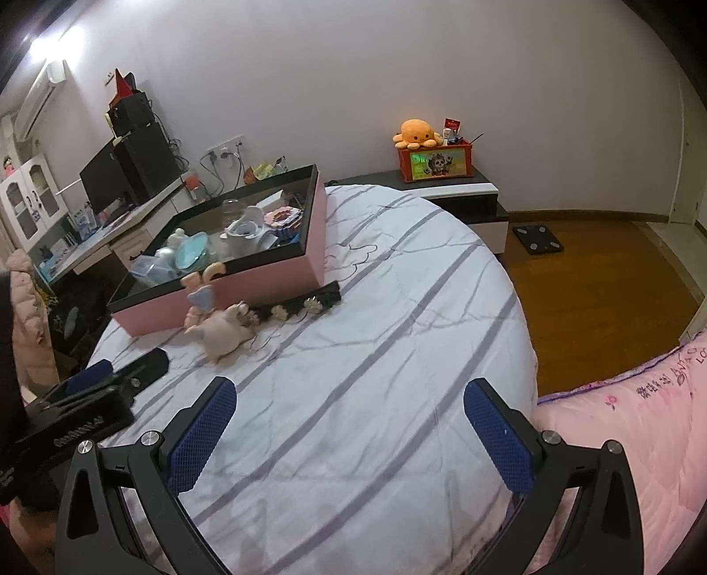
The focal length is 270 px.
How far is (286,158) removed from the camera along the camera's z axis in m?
1.237

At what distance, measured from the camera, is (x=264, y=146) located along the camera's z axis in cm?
118.4

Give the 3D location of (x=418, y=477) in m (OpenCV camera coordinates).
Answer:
(0.039, 0.096, 0.126)

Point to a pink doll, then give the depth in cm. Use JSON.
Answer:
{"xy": [221, 327], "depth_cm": 21.3}

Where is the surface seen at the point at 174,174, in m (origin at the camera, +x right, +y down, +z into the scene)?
(-0.934, -0.689, 1.125)

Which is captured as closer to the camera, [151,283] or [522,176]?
[151,283]

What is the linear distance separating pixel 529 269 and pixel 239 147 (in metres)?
1.607

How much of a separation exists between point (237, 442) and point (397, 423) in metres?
0.112

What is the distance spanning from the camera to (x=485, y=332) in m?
0.180

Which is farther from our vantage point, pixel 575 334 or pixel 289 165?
pixel 289 165

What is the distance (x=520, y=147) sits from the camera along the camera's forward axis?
3.578ft

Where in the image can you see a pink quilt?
[628, 420]

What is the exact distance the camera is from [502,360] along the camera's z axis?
0.162m

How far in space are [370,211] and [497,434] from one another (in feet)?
1.011

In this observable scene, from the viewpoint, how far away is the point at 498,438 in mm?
74

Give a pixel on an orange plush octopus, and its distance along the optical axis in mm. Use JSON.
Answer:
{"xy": [418, 133], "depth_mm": 956}

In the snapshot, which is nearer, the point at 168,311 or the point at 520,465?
the point at 520,465

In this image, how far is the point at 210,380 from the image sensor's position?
210 mm

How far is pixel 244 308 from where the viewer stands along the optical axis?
0.213 metres

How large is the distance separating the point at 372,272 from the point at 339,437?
15.2 cm
